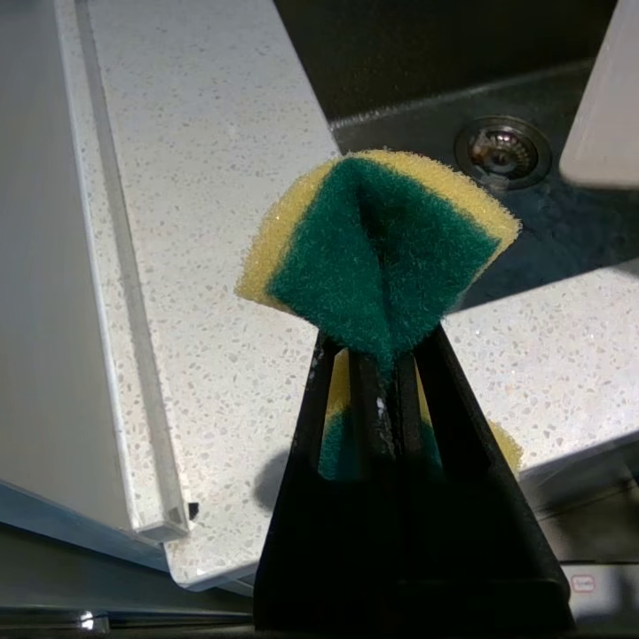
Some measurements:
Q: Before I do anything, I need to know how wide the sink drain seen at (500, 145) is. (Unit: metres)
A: 0.116m
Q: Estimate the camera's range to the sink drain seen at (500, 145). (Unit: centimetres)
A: 71.5cm
